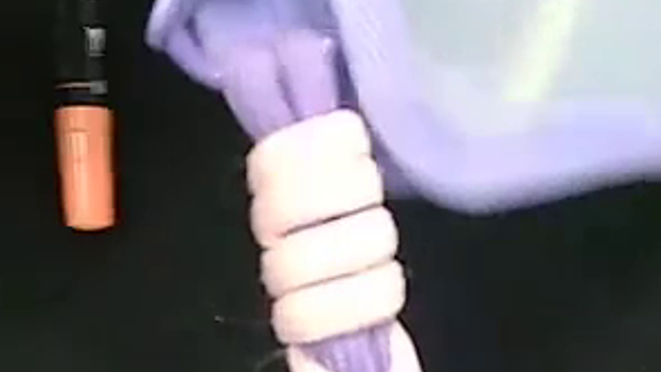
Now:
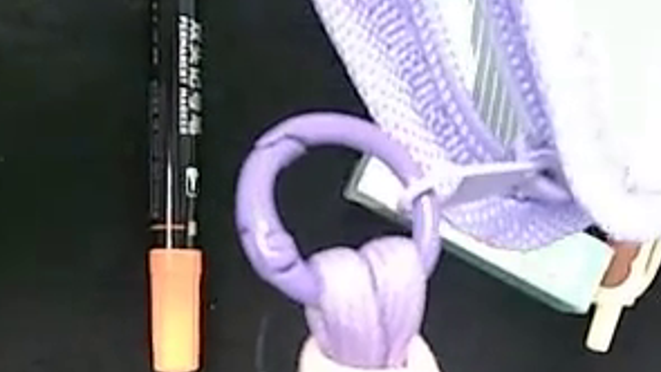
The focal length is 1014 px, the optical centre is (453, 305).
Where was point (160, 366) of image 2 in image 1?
[72, 221]
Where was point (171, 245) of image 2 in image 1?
[79, 103]
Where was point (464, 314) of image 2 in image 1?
hidden
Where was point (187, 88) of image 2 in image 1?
out of view
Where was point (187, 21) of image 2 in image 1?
out of view
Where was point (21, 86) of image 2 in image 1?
out of view
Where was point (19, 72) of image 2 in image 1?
out of view
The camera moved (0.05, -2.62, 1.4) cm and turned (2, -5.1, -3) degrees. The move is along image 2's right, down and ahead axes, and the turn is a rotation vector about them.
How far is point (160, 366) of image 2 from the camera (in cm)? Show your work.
In image 1: (72, 221)
Lens distortion: small
With the camera's turn undone = (72, 221) rotated by (-2, 5.1, 3) degrees = (177, 242)
Shift in y = 242 − 366 = -124 px
Pixels from centre = 242 − 305 = -63 px
Depth = (focal length × move down − pixels from centre × move ahead) ÷ shift = (1014 × (-2.62) − (-63) × 1.4) ÷ (-124) = (-2656.68 − (-88.2)) ÷ (-124) = -2568.48 ÷ (-124) = 20.7 cm
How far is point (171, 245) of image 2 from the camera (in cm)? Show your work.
In image 1: (79, 103)
Lens distortion: small
With the camera's turn undone = (79, 103) rotated by (-2, 5.1, 3) degrees = (190, 128)
Shift in y = 128 − 245 = -117 px
Pixels from centre = 128 − 305 = -177 px
Depth = (focal length × move down − pixels from centre × move ahead) ÷ shift = (1014 × (-2.62) − (-177) × 1.4) ÷ (-117) = (-2656.68 − (-247.8)) ÷ (-117) = -2408.88 ÷ (-117) = 20.6 cm
